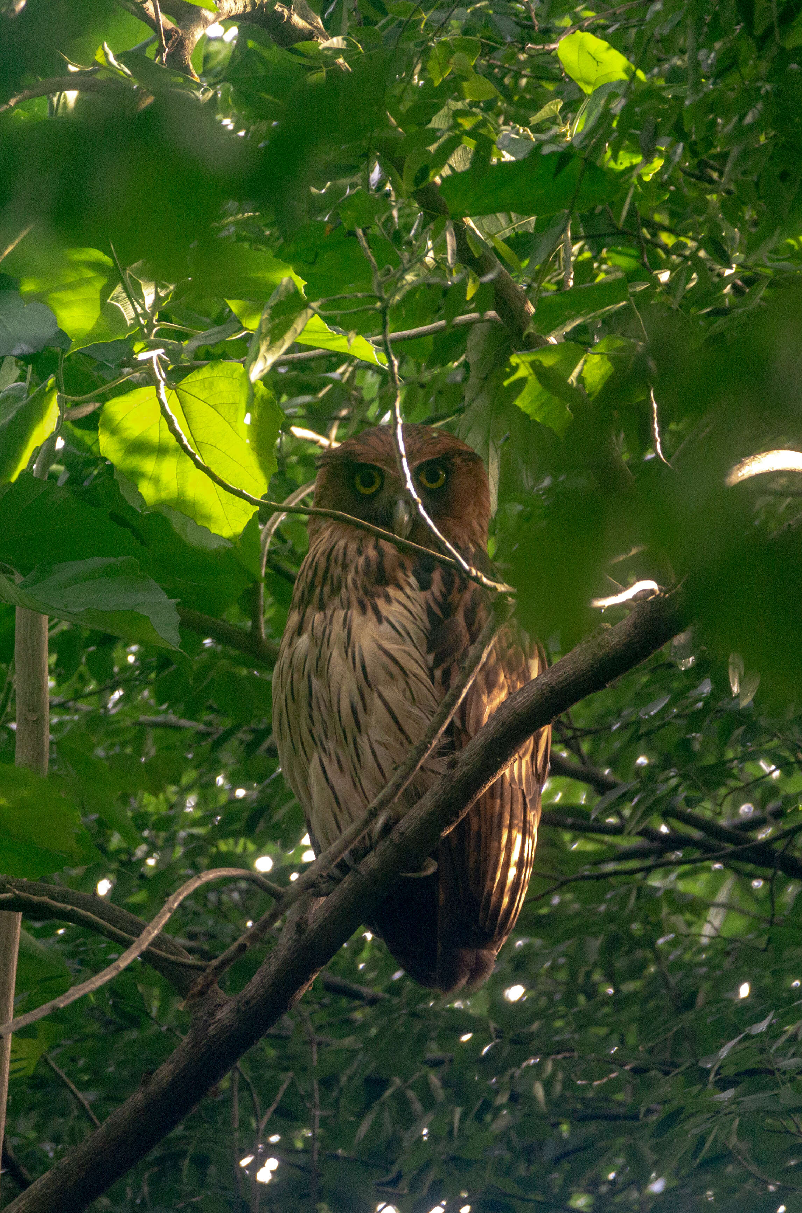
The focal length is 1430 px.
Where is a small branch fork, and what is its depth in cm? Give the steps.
Location: (372, 810)
Edges: (194, 1000), (507, 607)
Span in the image = √((507 − 194)² + (1000 − 607)²) = 502 px
True span ≈ 34.9 cm
Depth = focal length × true span ÷ span in the image = 1430 × 34.9 ÷ 502 = 99.4 cm
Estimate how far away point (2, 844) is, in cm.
96.4
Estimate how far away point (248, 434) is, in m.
1.01
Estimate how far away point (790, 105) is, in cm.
77.8
